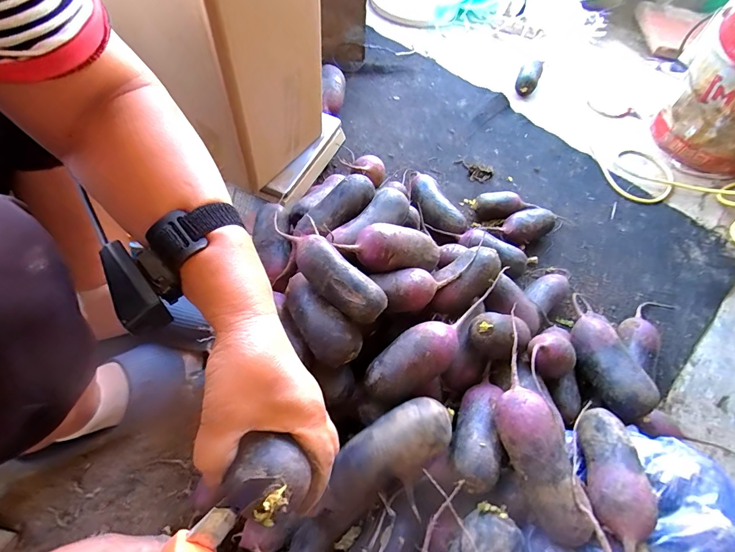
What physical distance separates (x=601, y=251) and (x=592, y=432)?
1.571 feet

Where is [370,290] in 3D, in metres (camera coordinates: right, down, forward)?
(0.004, 0.018, 0.446)

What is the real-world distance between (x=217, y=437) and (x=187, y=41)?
44.9 centimetres

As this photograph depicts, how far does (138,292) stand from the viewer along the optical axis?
263 mm

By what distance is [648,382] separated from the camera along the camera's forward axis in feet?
1.634

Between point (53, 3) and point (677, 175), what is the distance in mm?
1213

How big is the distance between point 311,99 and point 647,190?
828mm

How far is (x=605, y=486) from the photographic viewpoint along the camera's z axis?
38.0cm

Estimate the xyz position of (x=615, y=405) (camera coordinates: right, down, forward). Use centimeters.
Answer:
(33.8, 17.6, 50.0)

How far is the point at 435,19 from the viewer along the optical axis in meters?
1.364

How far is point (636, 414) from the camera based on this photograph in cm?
49.8

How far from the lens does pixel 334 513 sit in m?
0.415

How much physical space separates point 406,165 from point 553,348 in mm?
566

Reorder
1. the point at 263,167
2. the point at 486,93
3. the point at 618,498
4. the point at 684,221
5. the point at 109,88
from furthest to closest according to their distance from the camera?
the point at 486,93
the point at 684,221
the point at 263,167
the point at 618,498
the point at 109,88

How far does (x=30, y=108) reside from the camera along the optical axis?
25.3 centimetres

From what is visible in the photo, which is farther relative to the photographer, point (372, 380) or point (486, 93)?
point (486, 93)

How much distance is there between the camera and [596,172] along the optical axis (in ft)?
3.063

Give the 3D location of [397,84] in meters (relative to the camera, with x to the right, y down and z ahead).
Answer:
(0.089, -0.572, 1.096)

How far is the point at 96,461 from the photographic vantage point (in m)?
0.514

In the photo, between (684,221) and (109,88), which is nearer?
(109,88)

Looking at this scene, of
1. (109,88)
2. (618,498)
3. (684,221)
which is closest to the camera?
(109,88)

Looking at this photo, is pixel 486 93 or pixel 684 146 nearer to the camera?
pixel 684 146

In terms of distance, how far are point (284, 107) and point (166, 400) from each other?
493mm
